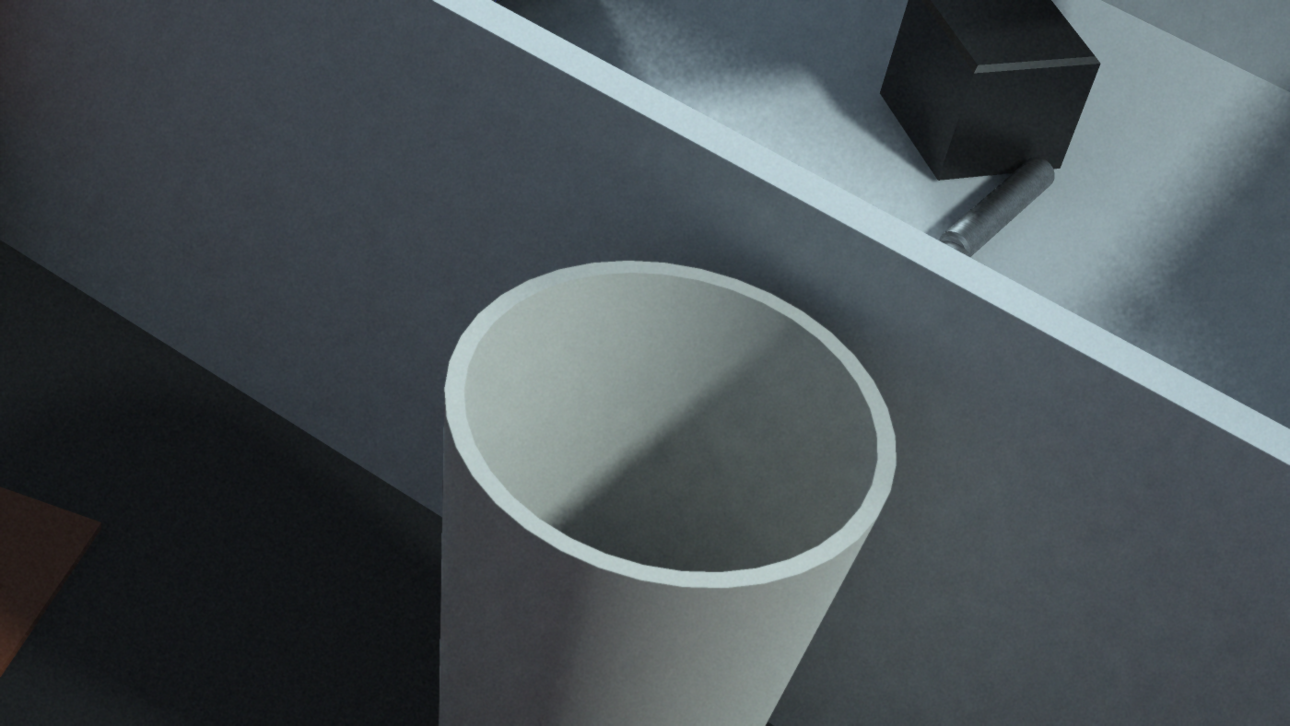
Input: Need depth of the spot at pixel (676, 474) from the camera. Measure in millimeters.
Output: 398
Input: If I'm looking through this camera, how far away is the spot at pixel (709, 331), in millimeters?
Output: 379
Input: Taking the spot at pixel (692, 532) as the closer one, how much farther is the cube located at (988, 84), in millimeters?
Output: 154
